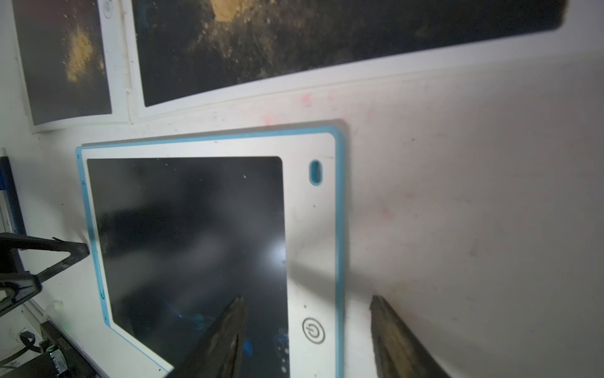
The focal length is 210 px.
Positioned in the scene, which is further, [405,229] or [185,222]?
[185,222]

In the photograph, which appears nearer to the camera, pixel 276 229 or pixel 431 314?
pixel 431 314

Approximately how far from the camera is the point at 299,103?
98 mm

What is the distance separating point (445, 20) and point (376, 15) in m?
0.023

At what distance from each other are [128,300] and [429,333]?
0.837 feet

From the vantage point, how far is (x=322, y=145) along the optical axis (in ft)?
0.314

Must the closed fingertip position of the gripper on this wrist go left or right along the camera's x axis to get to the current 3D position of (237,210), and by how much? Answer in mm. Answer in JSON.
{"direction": "left", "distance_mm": 39}

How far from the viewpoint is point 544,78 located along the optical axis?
62 mm

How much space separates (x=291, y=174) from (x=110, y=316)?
0.920 ft

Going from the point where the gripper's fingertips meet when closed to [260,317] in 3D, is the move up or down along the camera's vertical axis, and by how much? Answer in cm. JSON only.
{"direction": "down", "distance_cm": 2.2}

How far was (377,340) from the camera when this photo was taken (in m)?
0.093

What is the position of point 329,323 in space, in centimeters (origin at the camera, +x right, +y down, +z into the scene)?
(1.4, 6.4, 10.7)

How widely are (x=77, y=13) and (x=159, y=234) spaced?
185 millimetres

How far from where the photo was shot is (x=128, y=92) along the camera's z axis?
0.516 feet

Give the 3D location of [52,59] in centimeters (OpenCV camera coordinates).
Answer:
(-24.9, -11.8, 21.0)

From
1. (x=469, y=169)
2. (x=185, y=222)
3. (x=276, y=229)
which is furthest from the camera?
(x=185, y=222)

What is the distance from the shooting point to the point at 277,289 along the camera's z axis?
0.119 meters

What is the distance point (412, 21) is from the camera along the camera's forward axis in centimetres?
7.4

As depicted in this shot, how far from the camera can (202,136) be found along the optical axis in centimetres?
12.9

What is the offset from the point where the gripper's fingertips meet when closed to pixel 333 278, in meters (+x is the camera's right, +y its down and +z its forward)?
(0.014, -0.010, 0.008)

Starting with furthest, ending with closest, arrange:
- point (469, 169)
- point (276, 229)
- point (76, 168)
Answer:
point (76, 168) → point (276, 229) → point (469, 169)

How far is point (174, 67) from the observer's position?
131mm

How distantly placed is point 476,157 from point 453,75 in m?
0.027

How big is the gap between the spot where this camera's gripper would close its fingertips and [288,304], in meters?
0.026

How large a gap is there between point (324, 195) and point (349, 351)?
2.88 inches

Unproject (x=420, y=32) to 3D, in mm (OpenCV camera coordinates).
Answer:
(41, -51, 74)
